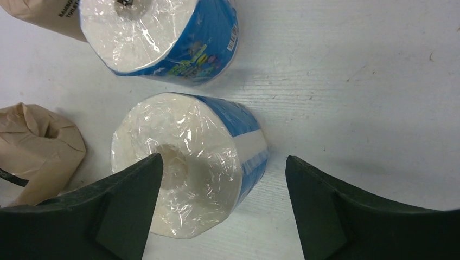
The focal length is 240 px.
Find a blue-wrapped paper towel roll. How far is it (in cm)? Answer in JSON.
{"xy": [202, 130], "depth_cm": 15.9}
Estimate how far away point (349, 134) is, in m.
0.22
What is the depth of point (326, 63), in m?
0.23
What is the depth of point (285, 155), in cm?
24.4
